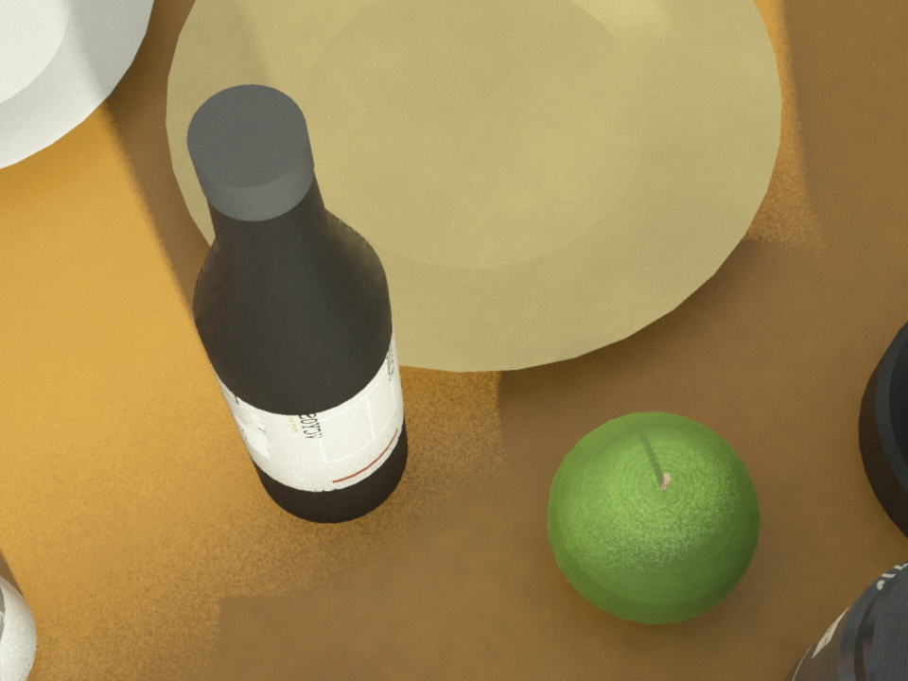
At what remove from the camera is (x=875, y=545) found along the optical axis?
559 mm

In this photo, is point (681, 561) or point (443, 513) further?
point (443, 513)

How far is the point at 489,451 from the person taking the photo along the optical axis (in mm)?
576

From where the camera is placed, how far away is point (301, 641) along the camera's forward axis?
54.7cm

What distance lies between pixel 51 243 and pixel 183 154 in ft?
0.223

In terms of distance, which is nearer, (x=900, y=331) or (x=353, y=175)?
(x=900, y=331)

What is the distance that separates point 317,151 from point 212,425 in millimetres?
128

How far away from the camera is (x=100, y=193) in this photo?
0.626 meters

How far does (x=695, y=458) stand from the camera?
503mm

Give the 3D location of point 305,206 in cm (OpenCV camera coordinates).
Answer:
(-3.9, -3.5, 38.4)

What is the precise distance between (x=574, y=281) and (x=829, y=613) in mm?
162

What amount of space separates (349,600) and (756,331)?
0.195m

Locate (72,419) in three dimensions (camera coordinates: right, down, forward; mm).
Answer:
(-151, 31, 584)

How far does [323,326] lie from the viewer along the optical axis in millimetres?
425

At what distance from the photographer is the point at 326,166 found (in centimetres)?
62.5

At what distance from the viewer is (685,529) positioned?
1.616 feet

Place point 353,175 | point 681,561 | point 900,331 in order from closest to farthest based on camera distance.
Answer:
point 681,561 → point 900,331 → point 353,175
